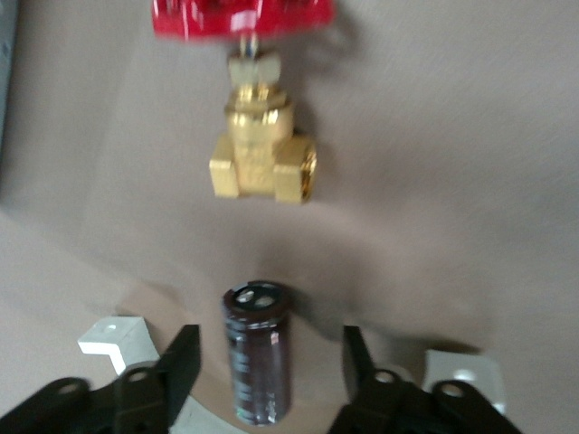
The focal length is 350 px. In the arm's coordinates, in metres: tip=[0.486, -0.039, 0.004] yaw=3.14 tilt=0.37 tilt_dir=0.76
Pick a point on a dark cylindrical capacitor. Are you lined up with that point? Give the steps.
Dark cylindrical capacitor: pixel (256, 306)
Where the gripper would land: (270, 353)
Gap right in the image ≈ -0.002 m
Gap up in the image ≈ 0.030 m
Image right, in the arm's axes = (cos(yaw), sin(yaw)) = (cos(3.14), sin(3.14)) = (-1.000, 0.002)
Image up, in the arm's axes = (-sin(yaw), cos(yaw)) = (-0.002, -1.000)
Move = gap right × image right + gap up × image up = -0.002 × (-1.000, 0.002) + 0.030 × (-0.002, -1.000) = (0.002, -0.030) m
New position = tip + move = (0.486, -0.039) + (0.002, -0.030) = (0.488, -0.069) m
Length of the move = √(0.002² + (-0.030)²) = 0.030 m
Lined up (within 0.02 m)? 0.030 ≥ 0.02, so no
